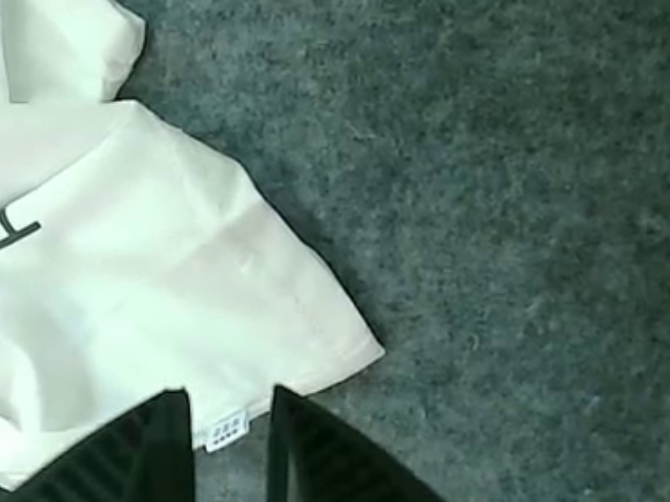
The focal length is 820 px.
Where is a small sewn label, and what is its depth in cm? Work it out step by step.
Pixel: (230, 430)
Edge pixels: (205, 445), (249, 418)
Apparent size = sqrt((249 - 205)^2 + (445 - 418)^2) = 52 px
Real size: about 1.4 cm
Depth = focal length * real size / apparent size = 820 * 1.4 / 52 = 22.1 cm
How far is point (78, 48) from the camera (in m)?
0.206
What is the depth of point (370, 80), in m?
0.214
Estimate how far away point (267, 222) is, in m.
0.206
